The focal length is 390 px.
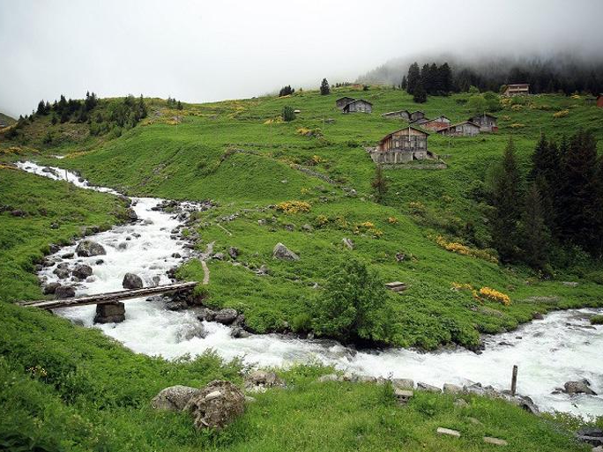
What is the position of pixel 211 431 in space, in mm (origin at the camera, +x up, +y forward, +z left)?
(-6443, 12208, 2824)

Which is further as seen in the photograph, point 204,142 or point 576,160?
point 204,142

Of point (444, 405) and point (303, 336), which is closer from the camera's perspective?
point (444, 405)

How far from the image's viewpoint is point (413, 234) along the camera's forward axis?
1788 inches

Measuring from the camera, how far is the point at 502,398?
17.8 meters

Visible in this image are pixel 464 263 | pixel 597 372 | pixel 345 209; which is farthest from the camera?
pixel 345 209

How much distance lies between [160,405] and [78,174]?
79.8 meters

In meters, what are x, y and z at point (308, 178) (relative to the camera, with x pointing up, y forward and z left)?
(7.40, 59.87, -1.21)

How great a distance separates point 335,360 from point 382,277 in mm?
12277

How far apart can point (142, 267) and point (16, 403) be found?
24.2m

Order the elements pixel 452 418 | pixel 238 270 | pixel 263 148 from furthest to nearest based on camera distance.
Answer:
pixel 263 148, pixel 238 270, pixel 452 418

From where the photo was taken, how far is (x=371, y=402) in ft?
49.4

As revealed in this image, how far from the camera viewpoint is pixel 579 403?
19324 mm

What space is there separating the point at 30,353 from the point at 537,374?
1014 inches

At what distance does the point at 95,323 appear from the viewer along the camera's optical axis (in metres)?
24.7

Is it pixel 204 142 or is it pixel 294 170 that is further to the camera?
pixel 204 142

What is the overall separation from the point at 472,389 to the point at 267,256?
20.7 m

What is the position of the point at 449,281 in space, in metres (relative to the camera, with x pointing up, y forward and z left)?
(-5.21, 35.73, -13.89)

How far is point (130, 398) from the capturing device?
46.9 ft

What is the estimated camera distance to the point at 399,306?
94.8 feet

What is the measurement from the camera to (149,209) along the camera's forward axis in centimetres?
5585

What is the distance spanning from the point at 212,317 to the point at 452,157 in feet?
201

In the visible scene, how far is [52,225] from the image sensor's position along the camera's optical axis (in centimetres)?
4051
